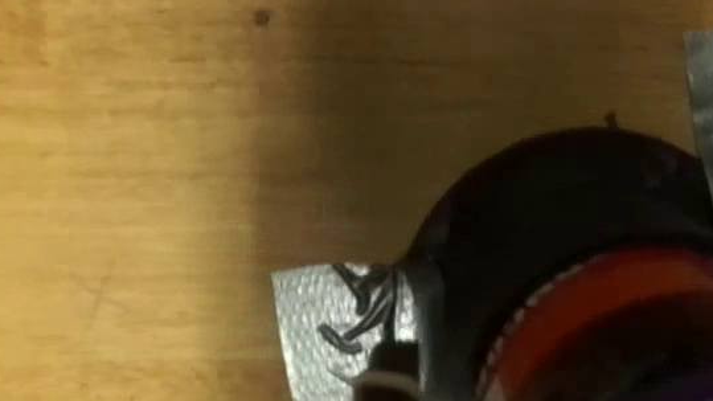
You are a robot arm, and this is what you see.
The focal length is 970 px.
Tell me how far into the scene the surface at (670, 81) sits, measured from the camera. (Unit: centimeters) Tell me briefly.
Maybe 24.6 cm.
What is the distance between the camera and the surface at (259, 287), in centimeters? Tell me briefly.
26.4 cm.
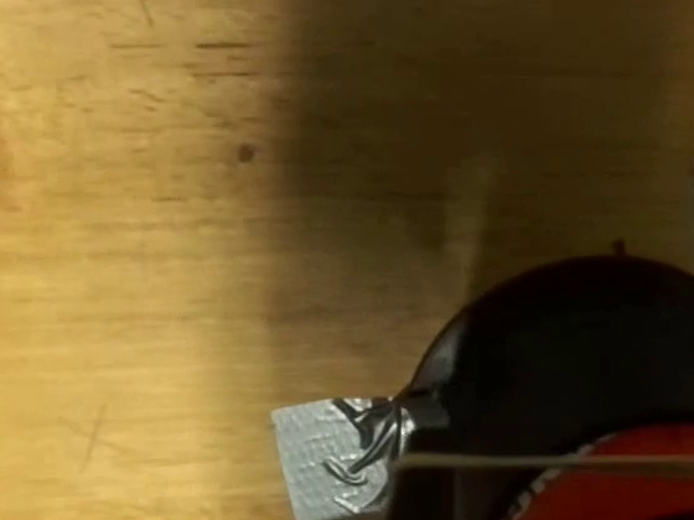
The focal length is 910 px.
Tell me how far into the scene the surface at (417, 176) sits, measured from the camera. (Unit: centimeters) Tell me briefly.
Maybe 22.1 cm.
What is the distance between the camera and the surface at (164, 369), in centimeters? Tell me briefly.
24.0 cm.
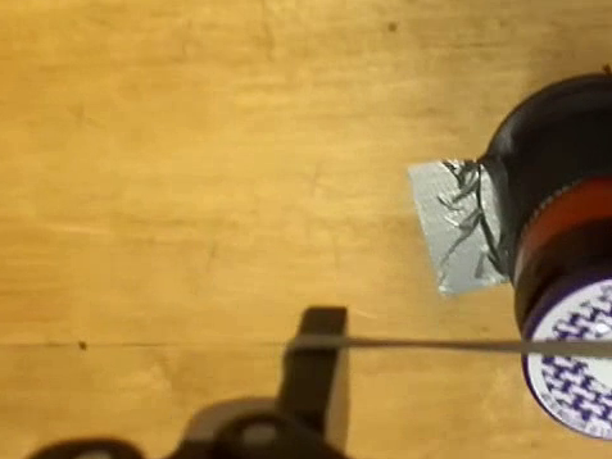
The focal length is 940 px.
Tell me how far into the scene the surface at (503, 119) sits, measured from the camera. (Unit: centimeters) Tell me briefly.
Maybe 40.8 cm.
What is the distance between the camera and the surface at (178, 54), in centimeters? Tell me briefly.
42.9 cm.
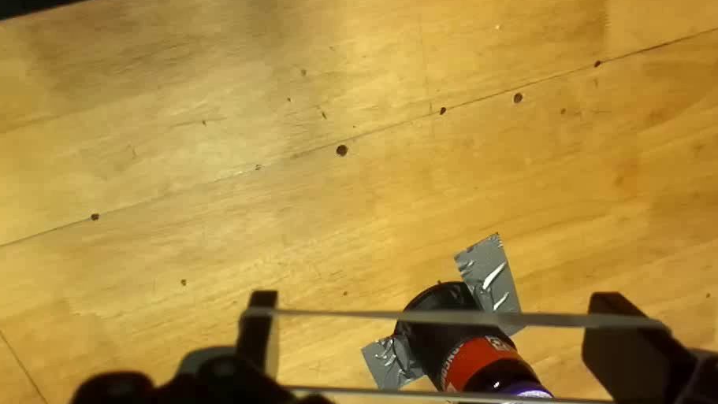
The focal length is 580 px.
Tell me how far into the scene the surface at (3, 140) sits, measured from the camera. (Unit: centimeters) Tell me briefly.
Maybe 39.6 cm.
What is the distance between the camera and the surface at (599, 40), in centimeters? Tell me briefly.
51.2 cm.
